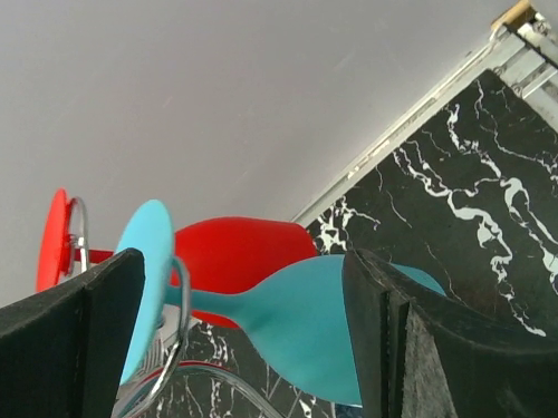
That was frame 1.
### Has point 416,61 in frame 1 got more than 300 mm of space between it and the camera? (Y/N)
Y

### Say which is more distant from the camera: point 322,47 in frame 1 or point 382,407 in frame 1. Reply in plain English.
Of point 322,47 in frame 1 and point 382,407 in frame 1, the one with the larger depth is point 322,47 in frame 1.

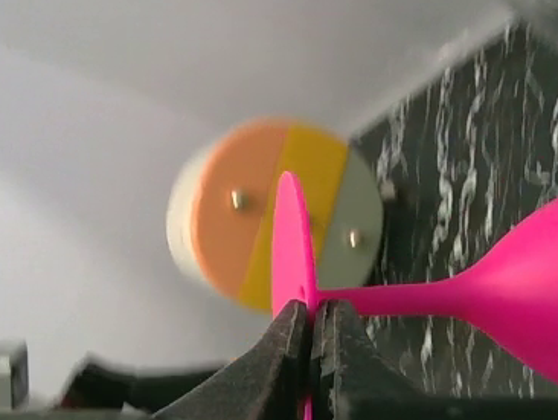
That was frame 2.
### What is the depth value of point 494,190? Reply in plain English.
The distance from the camera to point 494,190 is 602 mm.

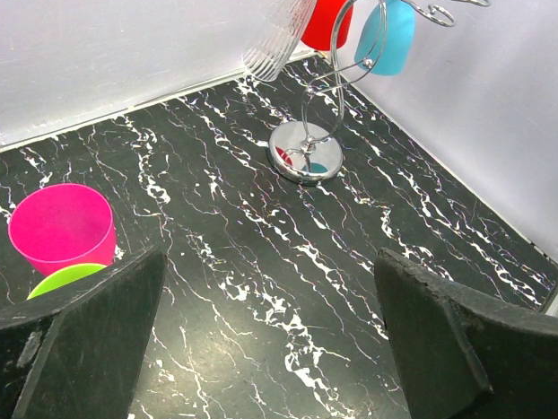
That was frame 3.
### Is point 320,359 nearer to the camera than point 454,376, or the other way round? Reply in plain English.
Of point 454,376 and point 320,359, the lower depth value goes to point 454,376.

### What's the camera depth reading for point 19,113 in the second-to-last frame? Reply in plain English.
Point 19,113 in the second-to-last frame sits 939 mm from the camera.

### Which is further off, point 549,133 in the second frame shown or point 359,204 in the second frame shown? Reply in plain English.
Of point 549,133 in the second frame shown and point 359,204 in the second frame shown, the more distant from the viewpoint is point 359,204 in the second frame shown.

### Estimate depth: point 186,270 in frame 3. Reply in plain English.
Along the camera's viewing axis, point 186,270 in frame 3 is 484 mm out.

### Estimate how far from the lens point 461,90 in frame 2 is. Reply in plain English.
The z-distance from the camera to point 461,90 in frame 2 is 719 mm.

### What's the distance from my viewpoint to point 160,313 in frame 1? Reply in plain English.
The camera sees point 160,313 in frame 1 at a depth of 148 mm.

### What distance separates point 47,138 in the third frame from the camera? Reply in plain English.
The camera depth at point 47,138 in the third frame is 545 mm.

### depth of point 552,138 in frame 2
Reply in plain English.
The camera depth at point 552,138 in frame 2 is 549 mm.

